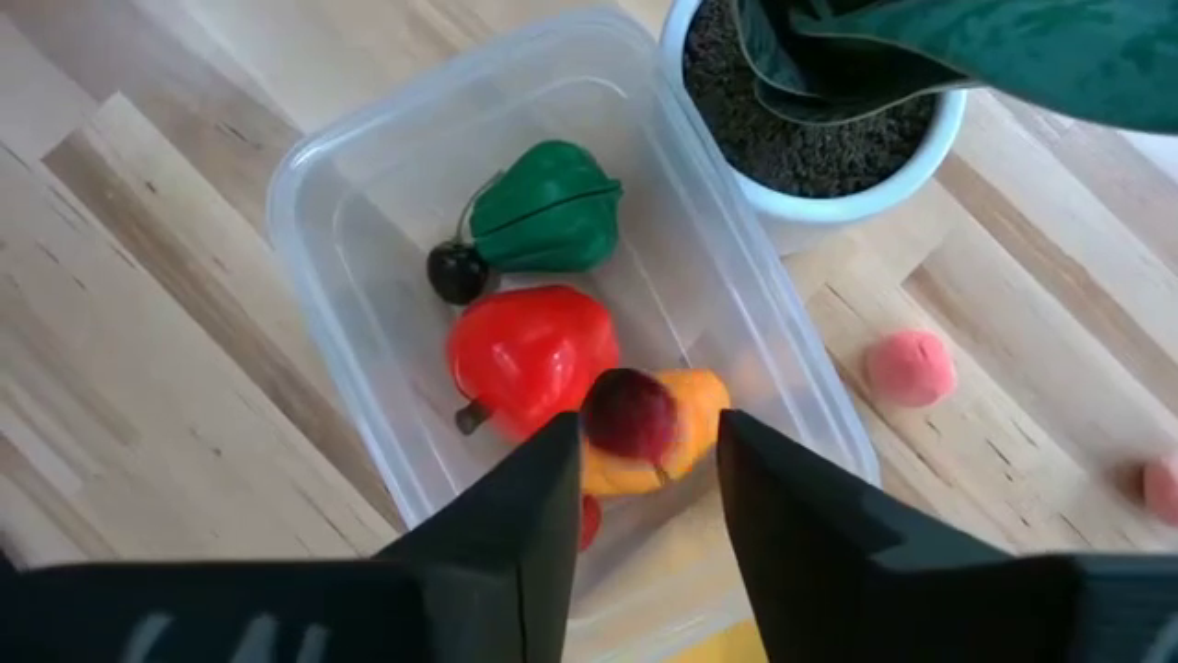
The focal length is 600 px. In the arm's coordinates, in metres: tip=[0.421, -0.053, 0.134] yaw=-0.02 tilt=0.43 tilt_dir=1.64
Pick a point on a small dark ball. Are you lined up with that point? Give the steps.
Small dark ball: at (455, 266)
Spot straight below the gripper: (640, 401)
Error right in the picture ≈ -0.071 m
Error up in the picture ≈ 0.052 m
Picture right, in the arm's axes = (cos(yaw), sin(yaw)) = (cos(-0.02), sin(-0.02)) = (1.000, -0.020)
Picture up, in the arm's axes = (-sin(yaw), cos(yaw)) = (0.020, 1.000)
Move = error right × picture right + error up × picture up = -0.071 × (1.000, -0.020) + 0.052 × (0.020, 1.000) = (-0.070, 0.053) m
New position = tip + move = (0.421, -0.053) + (-0.070, 0.053) = (0.351, 0.000) m
Distance to move = √((-0.070)² + 0.053²) = 0.088 m
Lined up (within 0.02 m)? 0.088 ≥ 0.02, so no
